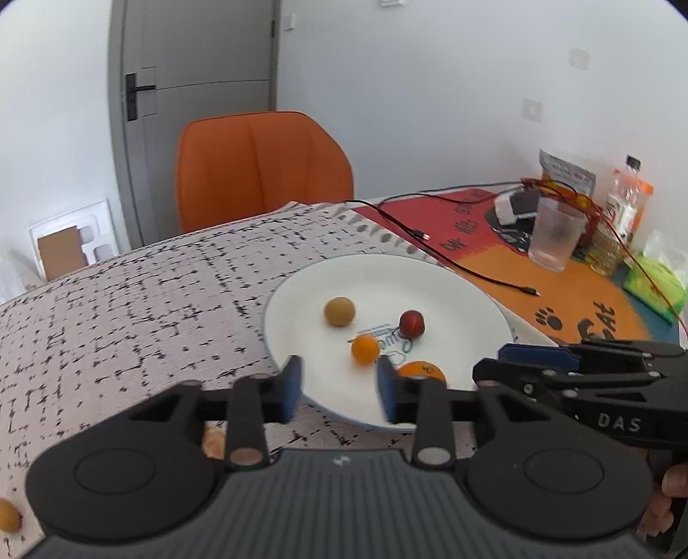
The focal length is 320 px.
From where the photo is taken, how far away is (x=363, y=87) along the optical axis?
102.5 cm

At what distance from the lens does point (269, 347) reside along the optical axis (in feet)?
0.706

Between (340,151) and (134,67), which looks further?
(134,67)

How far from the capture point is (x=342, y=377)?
9.45 inches

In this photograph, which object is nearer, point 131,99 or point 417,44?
point 417,44

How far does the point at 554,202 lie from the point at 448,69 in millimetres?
585

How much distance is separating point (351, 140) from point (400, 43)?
456 millimetres

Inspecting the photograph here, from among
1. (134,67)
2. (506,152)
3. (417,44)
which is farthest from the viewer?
(134,67)

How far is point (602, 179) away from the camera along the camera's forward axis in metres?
0.524

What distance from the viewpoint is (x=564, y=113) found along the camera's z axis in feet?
1.768

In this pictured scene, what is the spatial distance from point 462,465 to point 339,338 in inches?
8.71

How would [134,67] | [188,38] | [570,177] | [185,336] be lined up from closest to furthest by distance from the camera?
[185,336]
[570,177]
[134,67]
[188,38]

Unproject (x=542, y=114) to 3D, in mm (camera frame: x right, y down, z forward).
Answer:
(496, -425, 587)

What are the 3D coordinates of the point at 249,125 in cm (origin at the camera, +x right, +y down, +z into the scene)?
(-23.3, -40.9, 71.4)

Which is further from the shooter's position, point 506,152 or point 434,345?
point 506,152

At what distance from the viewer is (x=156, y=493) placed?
43 mm

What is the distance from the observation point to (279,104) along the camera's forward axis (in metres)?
1.499

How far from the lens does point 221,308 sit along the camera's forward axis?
0.992 ft

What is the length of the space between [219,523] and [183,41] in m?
1.728

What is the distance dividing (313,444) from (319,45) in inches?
58.37

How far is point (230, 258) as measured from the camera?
37.8 cm

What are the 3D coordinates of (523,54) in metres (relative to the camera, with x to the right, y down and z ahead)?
(0.462, -0.588, 0.548)

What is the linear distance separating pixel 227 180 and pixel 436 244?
481 millimetres
